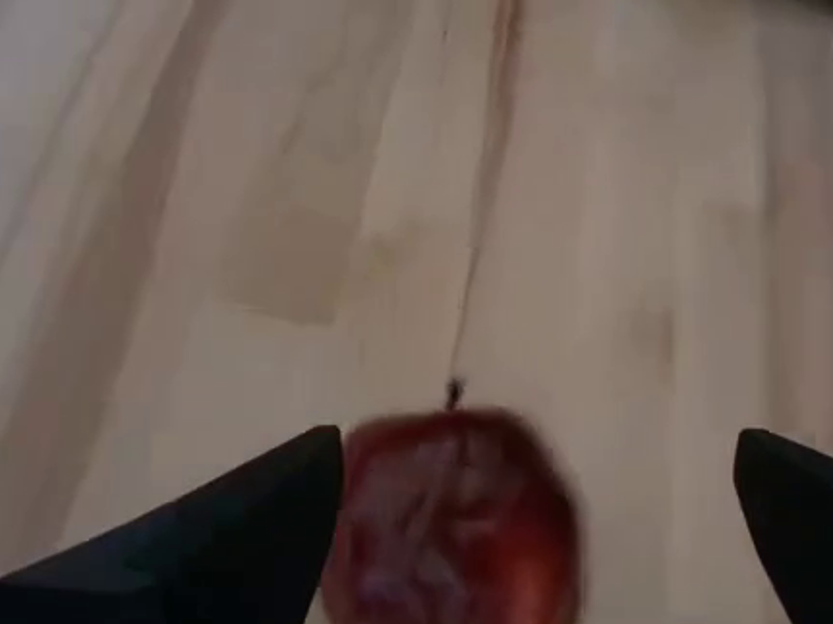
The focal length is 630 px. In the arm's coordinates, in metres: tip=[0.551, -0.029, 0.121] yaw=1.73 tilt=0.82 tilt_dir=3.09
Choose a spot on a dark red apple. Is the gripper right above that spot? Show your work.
Dark red apple: pixel (455, 561)
Where the gripper would land: (487, 521)
Error right in the picture ~ -0.008 m
Error up in the picture ~ -0.009 m
Picture right, in the arm's axes = (cos(yaw), sin(yaw)) = (cos(1.73), sin(1.73)) = (-0.159, 0.987)
Picture up, in the arm's axes = (-sin(yaw), cos(yaw)) = (-0.987, -0.159)
Move = error right * picture right + error up * picture up = -0.008 * (-0.159, 0.987) + (-0.009) * (-0.987, -0.159) = (0.010, -0.006) m
Target = tip + move = (0.551, -0.029) + (0.010, -0.006) = (0.561, -0.035) m
Length of the move = sqrt(0.010**2 + (-0.006)**2) = 0.012 m
Lined up (within 0.02 m)? 0.012 < 0.02, so yes
